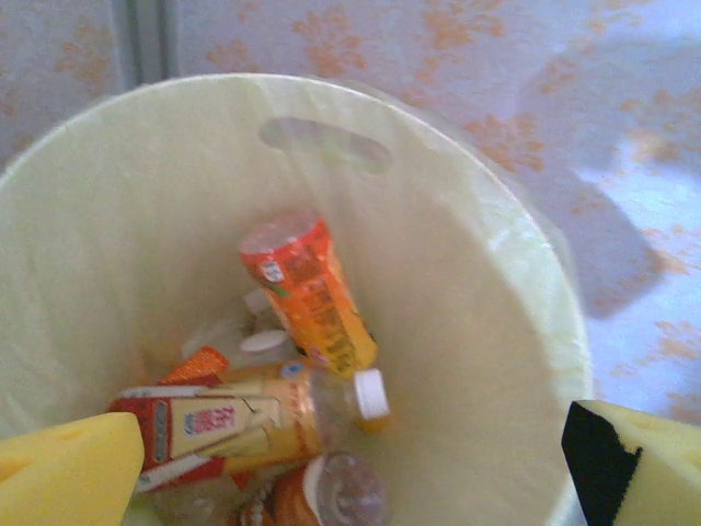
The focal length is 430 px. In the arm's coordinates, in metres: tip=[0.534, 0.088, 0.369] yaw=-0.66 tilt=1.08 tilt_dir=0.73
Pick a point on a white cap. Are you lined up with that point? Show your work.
White cap: at (374, 404)
Going straight down, the gripper lands at: (234, 516)
Error right in the image ≈ 0.071 m
Error up in the image ≈ 0.057 m
Image right, in the arm's axes = (cos(yaw), sin(yaw)) = (cos(-0.66), sin(-0.66)) = (0.790, -0.613)
Image up, in the arm's axes = (-sin(yaw), cos(yaw)) = (0.613, 0.790)
Move = error right × image right + error up × image up = 0.071 × (0.790, -0.613) + 0.057 × (0.613, 0.790) = (0.091, 0.002) m
New position = tip + move = (0.534, 0.088) + (0.091, 0.002) = (0.625, 0.090) m
Distance to move = √(0.091² + 0.002²) = 0.091 m
Lined up (within 0.02 m)? 0.091 ≥ 0.02, so no
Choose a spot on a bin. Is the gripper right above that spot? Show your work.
Bin: at (127, 208)
Going straight down, the gripper lands at: (234, 516)
Error right in the image ≈ -0.090 m
Error up in the image ≈ 0.131 m
Image right, in the arm's axes = (cos(yaw), sin(yaw)) = (cos(-0.66), sin(-0.66)) = (0.790, -0.613)
Image up, in the arm's axes = (-sin(yaw), cos(yaw)) = (0.613, 0.790)
Move = error right × image right + error up × image up = -0.090 × (0.790, -0.613) + 0.131 × (0.613, 0.790) = (0.009, 0.159) m
New position = tip + move = (0.534, 0.088) + (0.009, 0.159) = (0.543, 0.247) m
Distance to move = √(0.009² + 0.159²) = 0.159 m
Lined up (within 0.02 m)? 0.159 ≥ 0.02, so no
